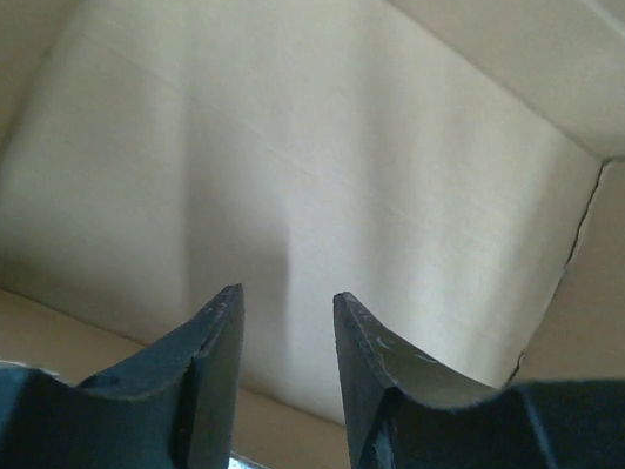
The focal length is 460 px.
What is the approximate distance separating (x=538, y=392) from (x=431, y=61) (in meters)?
0.203

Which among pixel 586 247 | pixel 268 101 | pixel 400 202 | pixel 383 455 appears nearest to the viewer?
pixel 383 455

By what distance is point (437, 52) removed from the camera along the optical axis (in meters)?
0.213

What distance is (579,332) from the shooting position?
0.712 feet

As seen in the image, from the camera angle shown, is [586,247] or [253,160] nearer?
[253,160]

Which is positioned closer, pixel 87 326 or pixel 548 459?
pixel 548 459

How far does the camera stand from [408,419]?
0.189 ft

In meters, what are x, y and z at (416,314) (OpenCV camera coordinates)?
(0.049, 0.038, 0.216)

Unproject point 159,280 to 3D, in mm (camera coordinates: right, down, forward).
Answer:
(-60, 18, 178)

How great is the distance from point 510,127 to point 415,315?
10.4 centimetres

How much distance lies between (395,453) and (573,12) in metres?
0.174

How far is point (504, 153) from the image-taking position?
0.228m

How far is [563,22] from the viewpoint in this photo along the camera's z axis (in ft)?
0.576

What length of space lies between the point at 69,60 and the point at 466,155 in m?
0.174

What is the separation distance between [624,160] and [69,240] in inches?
10.33

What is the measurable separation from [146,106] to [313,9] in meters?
0.081

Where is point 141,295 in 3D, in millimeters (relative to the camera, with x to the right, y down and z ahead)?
(-67, 24, 176)

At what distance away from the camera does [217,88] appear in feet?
0.597

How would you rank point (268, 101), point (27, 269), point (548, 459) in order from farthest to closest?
point (268, 101), point (27, 269), point (548, 459)

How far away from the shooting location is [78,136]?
0.546 feet

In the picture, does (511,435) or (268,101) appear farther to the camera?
(268,101)

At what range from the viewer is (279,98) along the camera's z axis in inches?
7.49

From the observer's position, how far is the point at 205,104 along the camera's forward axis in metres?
0.181
